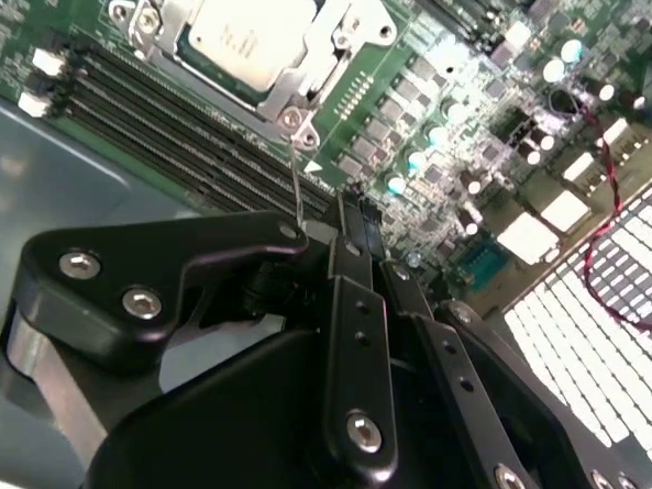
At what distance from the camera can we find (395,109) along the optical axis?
0.188 meters

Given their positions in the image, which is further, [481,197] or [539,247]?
[481,197]

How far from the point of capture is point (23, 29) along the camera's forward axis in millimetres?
180

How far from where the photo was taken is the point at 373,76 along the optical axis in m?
0.188

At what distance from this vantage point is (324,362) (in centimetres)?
7.6

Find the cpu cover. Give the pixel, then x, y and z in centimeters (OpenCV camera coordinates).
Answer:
(312, 71), at (-0.6, -7.2, 18.1)

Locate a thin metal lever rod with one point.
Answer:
(296,173)

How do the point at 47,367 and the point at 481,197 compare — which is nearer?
the point at 47,367

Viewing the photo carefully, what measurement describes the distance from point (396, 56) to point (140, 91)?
11.3 cm

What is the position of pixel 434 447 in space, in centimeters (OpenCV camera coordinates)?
(1.9, 3.5, 7.5)

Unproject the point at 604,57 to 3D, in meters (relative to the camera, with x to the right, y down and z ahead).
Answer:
(0.117, -0.079, 0.183)

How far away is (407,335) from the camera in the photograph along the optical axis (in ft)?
0.328

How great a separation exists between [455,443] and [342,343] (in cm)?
2.5

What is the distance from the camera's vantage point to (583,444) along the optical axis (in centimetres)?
8.5

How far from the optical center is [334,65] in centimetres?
18.1

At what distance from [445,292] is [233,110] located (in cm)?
13.7

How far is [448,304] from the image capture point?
0.398ft

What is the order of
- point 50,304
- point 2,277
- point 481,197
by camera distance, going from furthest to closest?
point 2,277
point 481,197
point 50,304

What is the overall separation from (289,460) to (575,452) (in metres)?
0.056
